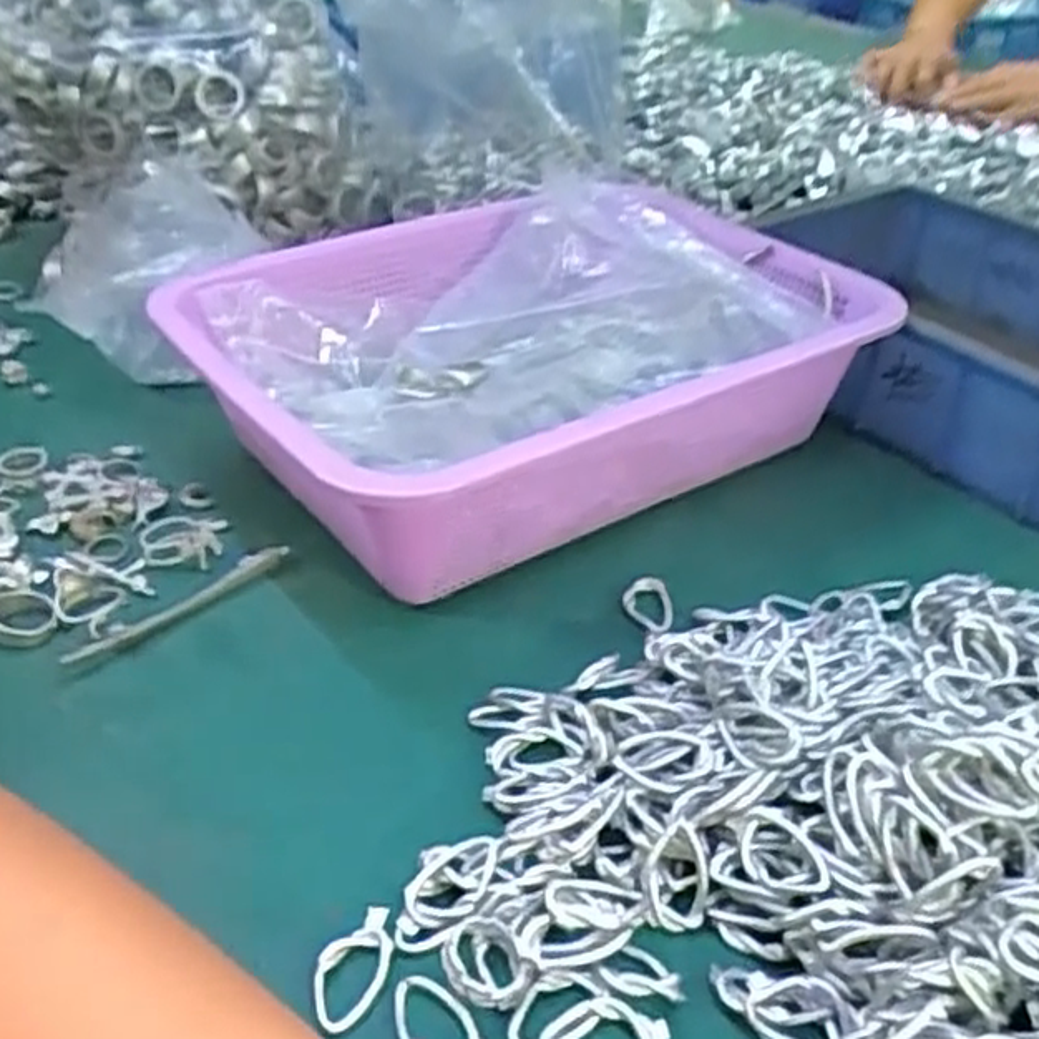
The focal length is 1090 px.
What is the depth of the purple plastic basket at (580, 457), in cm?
52.2
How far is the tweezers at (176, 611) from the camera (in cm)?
43.8
